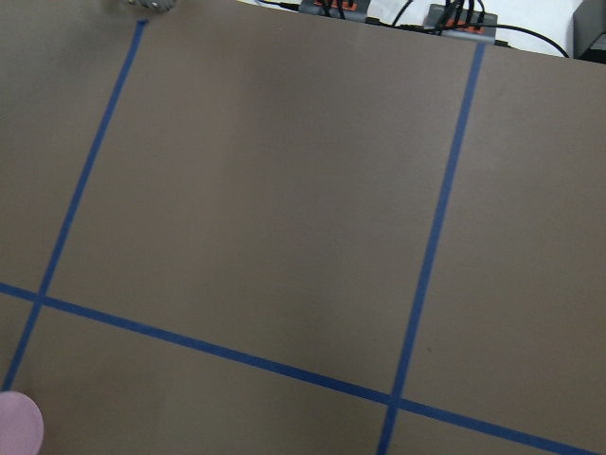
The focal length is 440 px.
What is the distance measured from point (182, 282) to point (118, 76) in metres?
0.266

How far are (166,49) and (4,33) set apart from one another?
22.2cm

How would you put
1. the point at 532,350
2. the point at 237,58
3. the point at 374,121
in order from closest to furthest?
1. the point at 532,350
2. the point at 374,121
3. the point at 237,58

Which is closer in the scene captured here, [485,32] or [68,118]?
[68,118]

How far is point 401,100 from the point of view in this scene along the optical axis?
1.603ft

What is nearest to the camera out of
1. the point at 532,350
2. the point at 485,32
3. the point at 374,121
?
the point at 532,350

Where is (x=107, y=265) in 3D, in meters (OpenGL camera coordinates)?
(-0.215, -0.044, -0.481)

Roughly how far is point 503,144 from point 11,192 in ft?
1.834

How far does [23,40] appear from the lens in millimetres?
552

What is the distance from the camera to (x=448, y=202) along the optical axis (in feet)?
1.512

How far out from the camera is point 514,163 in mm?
463

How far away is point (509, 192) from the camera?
457 millimetres

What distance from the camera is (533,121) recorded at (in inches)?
18.50

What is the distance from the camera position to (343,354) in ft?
1.439

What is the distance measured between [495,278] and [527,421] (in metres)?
0.136

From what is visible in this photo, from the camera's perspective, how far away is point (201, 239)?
0.477 metres

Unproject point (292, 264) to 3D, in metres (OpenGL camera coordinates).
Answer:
(-0.012, -0.041, -0.462)

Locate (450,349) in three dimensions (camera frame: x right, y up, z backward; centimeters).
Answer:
(14.5, -12.2, -43.1)

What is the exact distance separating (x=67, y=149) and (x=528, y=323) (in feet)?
1.772

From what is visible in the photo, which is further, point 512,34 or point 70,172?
point 512,34

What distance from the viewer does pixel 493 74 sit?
1.590 ft

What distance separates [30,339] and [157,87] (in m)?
0.316

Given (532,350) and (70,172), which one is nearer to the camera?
(532,350)
